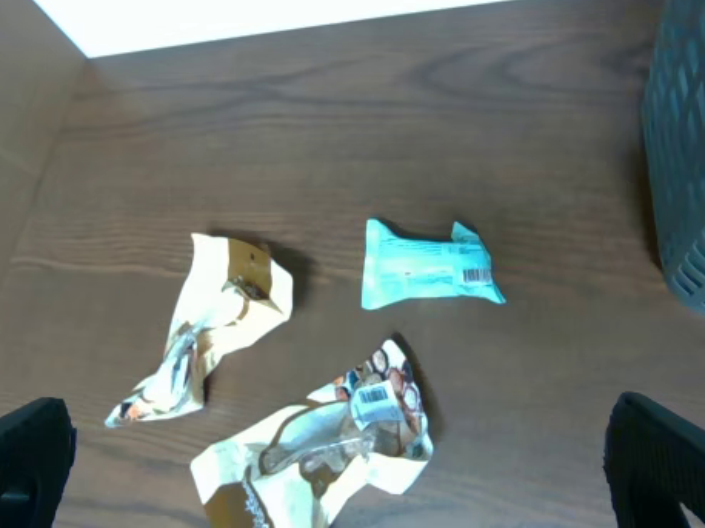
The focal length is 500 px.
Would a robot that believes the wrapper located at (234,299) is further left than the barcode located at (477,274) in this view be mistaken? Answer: no
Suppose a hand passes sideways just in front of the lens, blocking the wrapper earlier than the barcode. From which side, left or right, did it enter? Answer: left
